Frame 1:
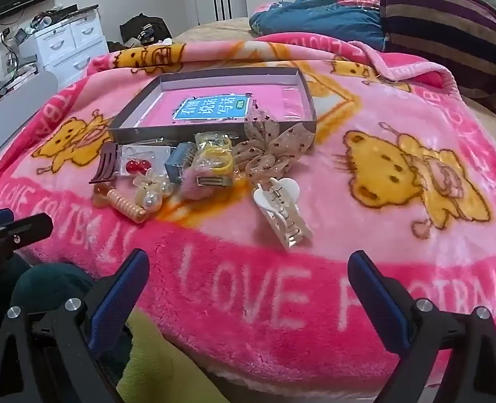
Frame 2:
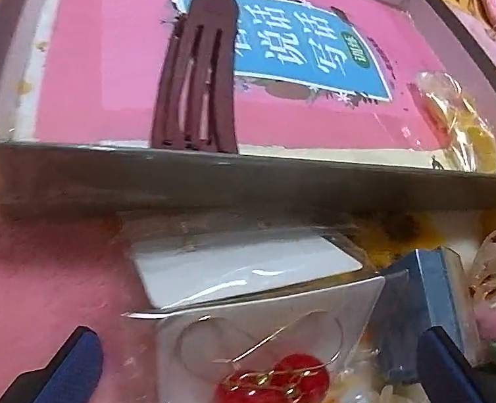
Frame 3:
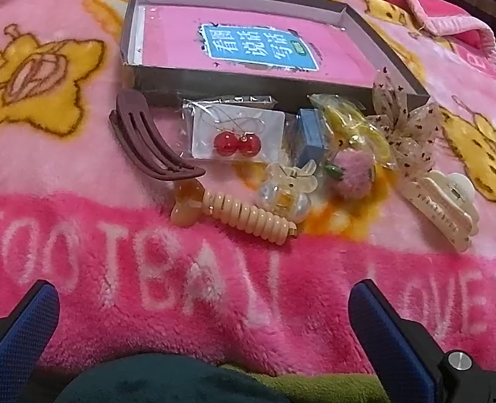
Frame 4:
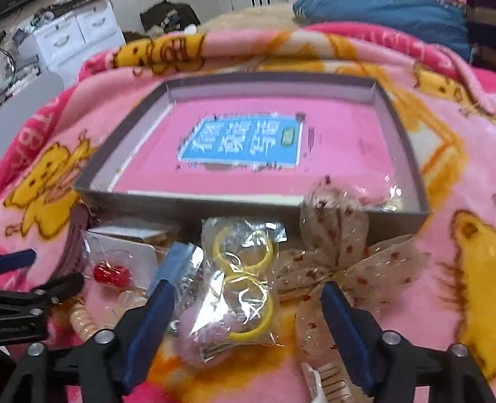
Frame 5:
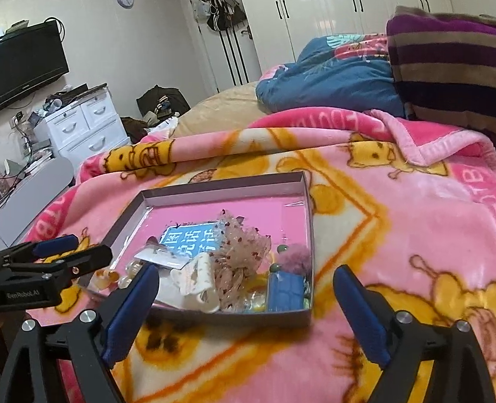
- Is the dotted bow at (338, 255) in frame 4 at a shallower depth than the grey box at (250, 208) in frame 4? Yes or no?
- Yes
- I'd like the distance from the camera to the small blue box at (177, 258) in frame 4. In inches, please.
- 6.0 inches or so.
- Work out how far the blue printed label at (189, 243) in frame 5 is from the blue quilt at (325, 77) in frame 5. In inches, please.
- 19.5 inches or so.
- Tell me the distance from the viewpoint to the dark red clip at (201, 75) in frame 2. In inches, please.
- The dark red clip at (201, 75) in frame 2 sits about 6.6 inches away.
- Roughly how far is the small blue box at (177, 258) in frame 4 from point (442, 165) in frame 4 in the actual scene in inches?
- Roughly 10.6 inches.
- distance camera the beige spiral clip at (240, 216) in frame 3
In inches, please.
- It's 8.6 inches away.
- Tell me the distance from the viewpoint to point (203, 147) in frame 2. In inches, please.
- Around 5.9 inches.
